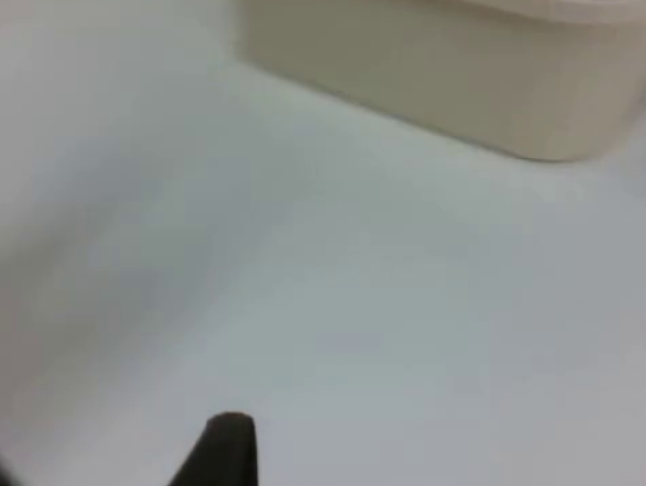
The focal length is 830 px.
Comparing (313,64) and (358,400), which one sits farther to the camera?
(313,64)

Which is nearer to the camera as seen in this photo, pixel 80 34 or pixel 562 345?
pixel 562 345

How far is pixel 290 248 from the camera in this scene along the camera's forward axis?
52.9 centimetres

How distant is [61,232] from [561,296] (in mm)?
324

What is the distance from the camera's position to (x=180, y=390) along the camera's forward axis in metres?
0.466

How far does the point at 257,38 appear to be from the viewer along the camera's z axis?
59.9cm

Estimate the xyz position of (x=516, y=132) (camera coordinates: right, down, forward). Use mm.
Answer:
(122, -70, 531)

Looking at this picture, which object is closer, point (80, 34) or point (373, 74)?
point (373, 74)

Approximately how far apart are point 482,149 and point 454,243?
0.280 feet

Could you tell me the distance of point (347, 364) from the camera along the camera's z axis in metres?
0.468

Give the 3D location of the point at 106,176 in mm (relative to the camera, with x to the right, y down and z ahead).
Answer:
(-155, -48, 589)

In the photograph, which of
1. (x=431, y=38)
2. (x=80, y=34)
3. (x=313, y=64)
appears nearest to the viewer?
(x=431, y=38)

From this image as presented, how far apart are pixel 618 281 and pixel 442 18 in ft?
0.602

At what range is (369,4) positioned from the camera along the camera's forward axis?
20.24 inches

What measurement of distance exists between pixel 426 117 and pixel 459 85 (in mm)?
45

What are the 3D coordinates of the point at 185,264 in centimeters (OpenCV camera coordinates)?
(-8.8, 1.4, 52.7)

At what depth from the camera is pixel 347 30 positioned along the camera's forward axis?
0.540m

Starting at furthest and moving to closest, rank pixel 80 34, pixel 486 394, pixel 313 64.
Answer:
1. pixel 80 34
2. pixel 313 64
3. pixel 486 394

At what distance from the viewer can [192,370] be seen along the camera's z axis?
0.473m

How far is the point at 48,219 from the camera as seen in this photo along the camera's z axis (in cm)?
56.5

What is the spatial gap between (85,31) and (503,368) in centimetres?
46.8

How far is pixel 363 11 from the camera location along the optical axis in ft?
1.706

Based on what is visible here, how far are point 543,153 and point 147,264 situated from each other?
0.264 m
